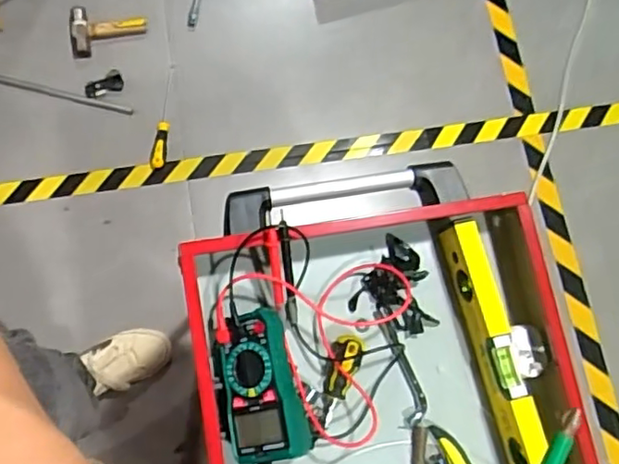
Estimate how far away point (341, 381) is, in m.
0.60
